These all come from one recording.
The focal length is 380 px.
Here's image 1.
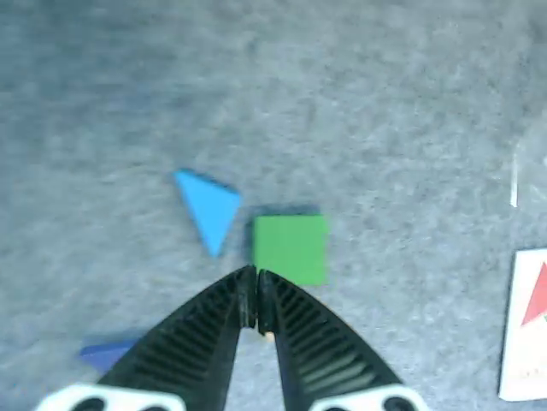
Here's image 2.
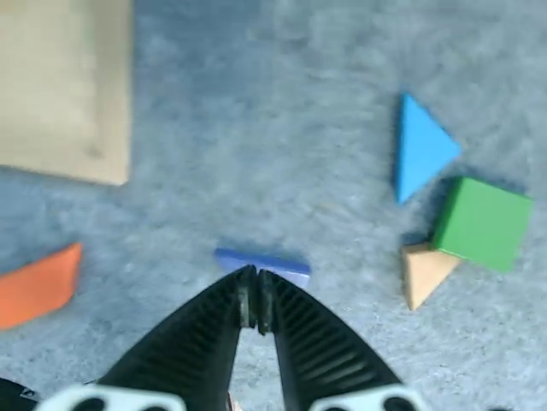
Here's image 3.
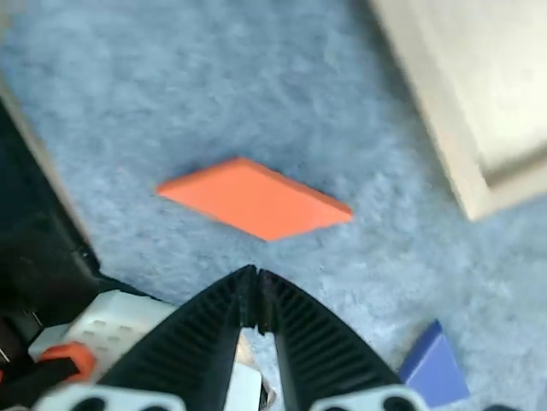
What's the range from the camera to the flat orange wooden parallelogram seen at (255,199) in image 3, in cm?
around 14.1cm
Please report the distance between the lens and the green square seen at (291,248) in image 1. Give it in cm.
around 19.7cm
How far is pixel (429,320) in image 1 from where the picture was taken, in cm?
around 22.8cm
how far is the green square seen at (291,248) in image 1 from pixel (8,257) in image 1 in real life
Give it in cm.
around 14.7cm
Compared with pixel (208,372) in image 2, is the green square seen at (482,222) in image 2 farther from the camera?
yes
